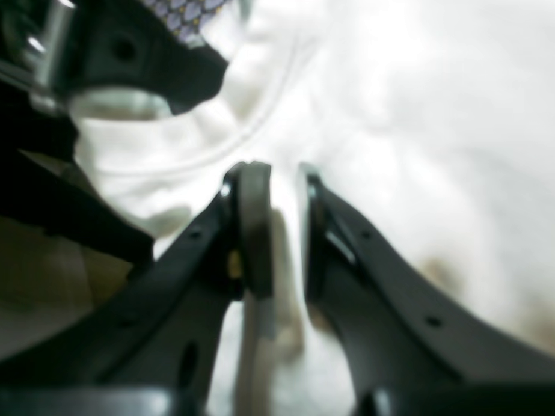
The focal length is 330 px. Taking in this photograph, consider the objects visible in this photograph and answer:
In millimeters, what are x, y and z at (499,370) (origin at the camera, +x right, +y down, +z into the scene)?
(33, 24, 48)

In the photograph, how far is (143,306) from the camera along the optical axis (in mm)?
63

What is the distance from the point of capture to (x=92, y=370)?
0.049 metres

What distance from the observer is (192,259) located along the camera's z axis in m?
0.076

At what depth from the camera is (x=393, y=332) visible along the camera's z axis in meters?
0.061

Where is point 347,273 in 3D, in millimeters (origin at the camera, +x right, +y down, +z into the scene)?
(17, 16, 81)

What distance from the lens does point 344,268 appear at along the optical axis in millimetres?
83

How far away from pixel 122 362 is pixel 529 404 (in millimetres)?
55

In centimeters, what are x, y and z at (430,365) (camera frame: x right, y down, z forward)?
(2.4, 2.5, 5.1)

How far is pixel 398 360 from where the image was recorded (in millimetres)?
60

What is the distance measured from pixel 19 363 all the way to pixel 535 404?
0.070 metres

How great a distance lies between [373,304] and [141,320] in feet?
0.149

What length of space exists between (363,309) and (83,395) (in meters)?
0.055

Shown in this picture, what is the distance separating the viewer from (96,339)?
2.16 inches

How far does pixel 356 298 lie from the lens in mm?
77

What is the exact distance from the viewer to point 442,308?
0.200 ft

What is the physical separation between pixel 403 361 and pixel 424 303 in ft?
0.038
